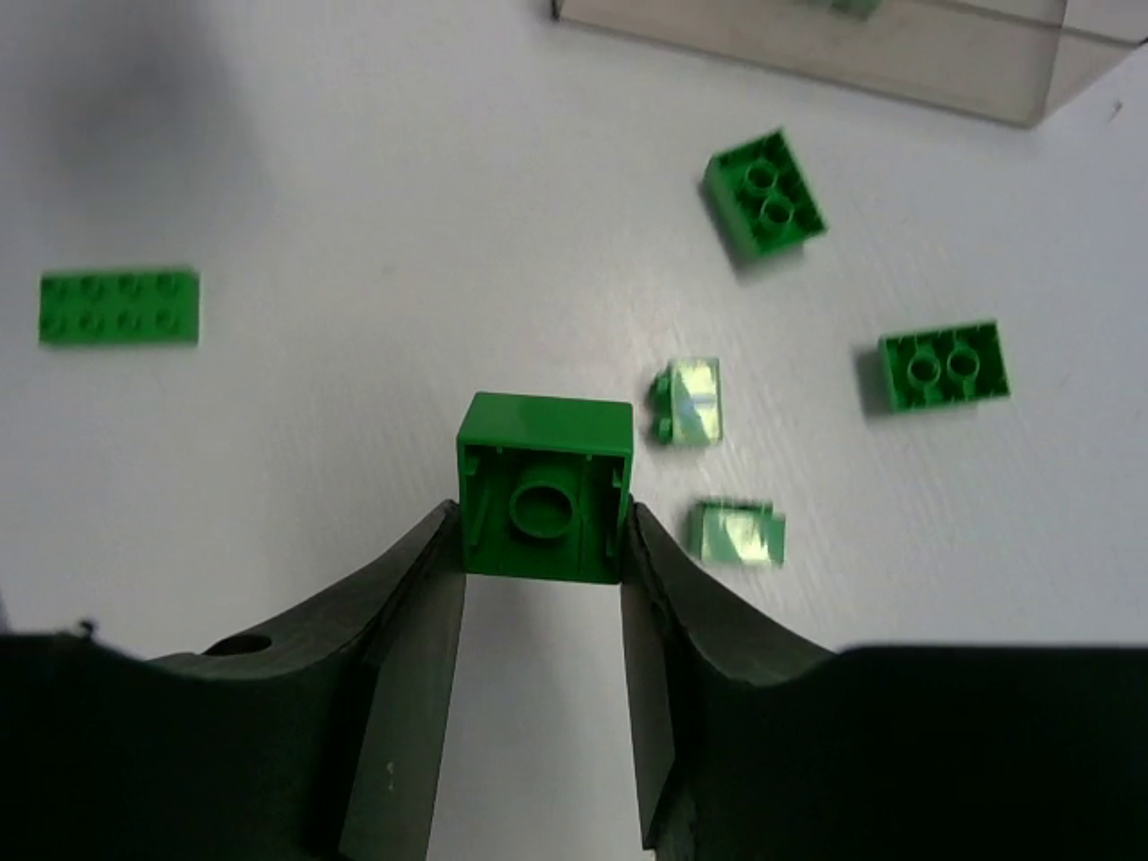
Answer farther or closer: relative to the camera, which way must the lime green lego located at x=687, y=390 move to reach the green brick located at x=544, y=461? -> Closer.
Is the lime green lego located at x=687, y=390 narrow enough for the jaws at an opening of 5 cm? -> Yes.
